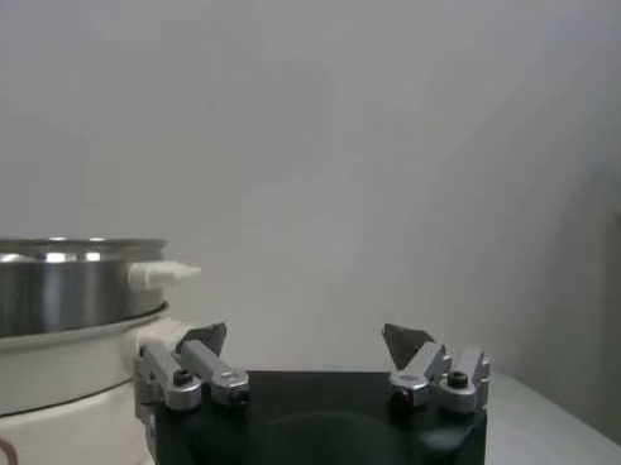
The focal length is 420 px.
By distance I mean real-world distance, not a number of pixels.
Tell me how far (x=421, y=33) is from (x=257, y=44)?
0.296 metres

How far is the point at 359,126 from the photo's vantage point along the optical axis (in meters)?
0.747

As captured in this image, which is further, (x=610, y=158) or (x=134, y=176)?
(x=610, y=158)

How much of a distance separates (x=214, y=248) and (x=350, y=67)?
0.403 m

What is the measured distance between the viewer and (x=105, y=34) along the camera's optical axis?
699 millimetres

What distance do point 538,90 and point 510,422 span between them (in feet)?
1.923

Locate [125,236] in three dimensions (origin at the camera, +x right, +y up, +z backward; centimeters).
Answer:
(-32.7, -0.8, -71.2)

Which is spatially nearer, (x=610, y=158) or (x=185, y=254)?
(x=185, y=254)

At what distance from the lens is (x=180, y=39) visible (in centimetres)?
71.0

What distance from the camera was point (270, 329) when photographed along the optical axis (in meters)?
0.738

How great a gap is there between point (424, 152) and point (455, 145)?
0.060 meters

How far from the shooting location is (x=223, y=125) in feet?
2.368

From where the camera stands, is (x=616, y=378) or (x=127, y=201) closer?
(x=127, y=201)

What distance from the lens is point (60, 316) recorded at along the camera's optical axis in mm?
308

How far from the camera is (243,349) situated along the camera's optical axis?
73.3cm

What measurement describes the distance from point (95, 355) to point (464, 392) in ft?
1.009

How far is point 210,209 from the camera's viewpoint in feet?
2.371

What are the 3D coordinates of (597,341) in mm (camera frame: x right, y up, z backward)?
(540, -207, -807)

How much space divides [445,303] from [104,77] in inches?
28.80

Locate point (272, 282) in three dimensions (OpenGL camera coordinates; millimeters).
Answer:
(-69, -89, -736)

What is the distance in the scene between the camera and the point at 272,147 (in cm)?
73.1
